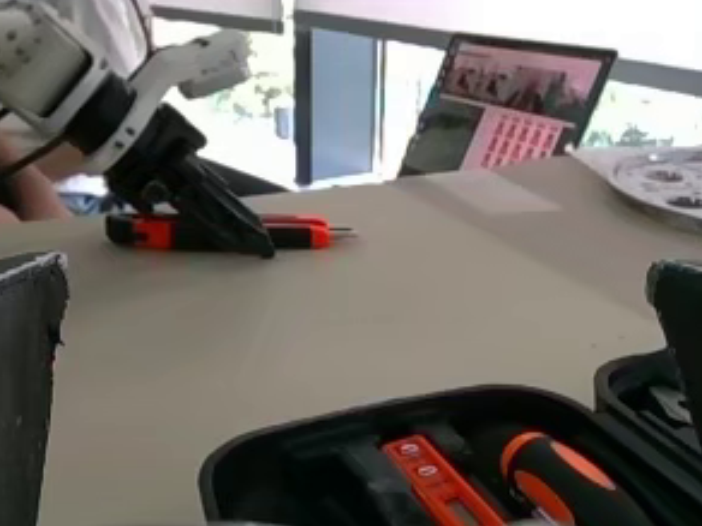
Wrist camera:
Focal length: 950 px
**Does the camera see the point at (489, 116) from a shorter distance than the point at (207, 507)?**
No

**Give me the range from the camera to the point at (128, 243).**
57.0 centimetres

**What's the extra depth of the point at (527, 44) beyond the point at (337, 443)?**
70.7 centimetres

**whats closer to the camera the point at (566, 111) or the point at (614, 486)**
The point at (614, 486)

